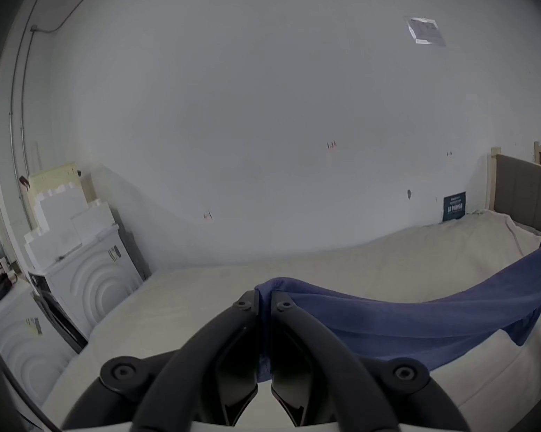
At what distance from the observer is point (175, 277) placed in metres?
0.93

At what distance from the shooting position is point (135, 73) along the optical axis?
735 millimetres

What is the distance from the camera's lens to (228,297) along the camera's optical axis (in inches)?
28.37

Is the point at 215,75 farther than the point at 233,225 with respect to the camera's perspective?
No

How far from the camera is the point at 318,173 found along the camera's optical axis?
818 mm

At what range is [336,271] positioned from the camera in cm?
72.5

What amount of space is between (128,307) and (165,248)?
46.3 centimetres

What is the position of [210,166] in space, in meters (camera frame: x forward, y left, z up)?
(0.880, 0.281, 0.230)

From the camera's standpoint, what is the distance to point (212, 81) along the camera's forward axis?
2.385 feet

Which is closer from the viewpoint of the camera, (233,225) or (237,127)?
(237,127)

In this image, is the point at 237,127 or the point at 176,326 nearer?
the point at 176,326

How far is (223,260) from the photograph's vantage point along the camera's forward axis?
1.06 meters

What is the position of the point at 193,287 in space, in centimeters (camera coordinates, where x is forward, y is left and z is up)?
(83.4, 35.1, -33.2)

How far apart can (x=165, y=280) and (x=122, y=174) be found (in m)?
0.70

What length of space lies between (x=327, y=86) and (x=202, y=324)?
103.2 centimetres

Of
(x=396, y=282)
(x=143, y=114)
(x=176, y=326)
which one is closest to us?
(x=396, y=282)

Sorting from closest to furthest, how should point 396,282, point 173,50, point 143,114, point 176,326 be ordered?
point 396,282
point 176,326
point 173,50
point 143,114

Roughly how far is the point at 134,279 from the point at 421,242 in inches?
60.55

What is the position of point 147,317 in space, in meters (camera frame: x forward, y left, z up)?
(0.656, 0.512, -0.436)

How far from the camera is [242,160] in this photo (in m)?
0.85

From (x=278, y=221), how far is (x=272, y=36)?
85.6cm

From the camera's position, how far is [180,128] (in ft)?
2.72

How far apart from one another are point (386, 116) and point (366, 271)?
2.106ft
